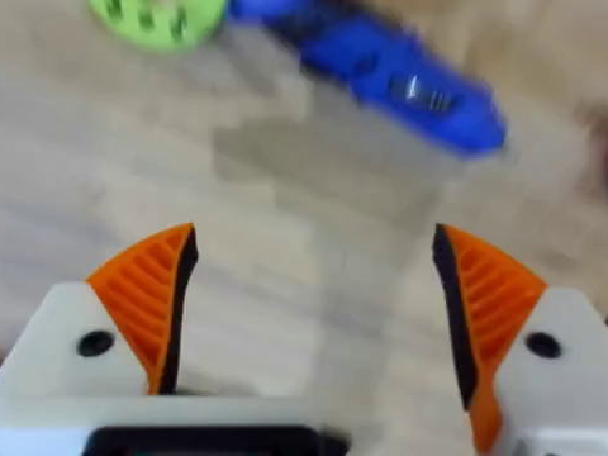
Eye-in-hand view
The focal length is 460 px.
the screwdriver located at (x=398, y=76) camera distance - 287 millimeters
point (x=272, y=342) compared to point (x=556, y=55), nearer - point (x=556, y=55)
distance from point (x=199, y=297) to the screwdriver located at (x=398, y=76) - 242 millimeters
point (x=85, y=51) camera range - 306 millimeters
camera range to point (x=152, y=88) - 320 millimeters
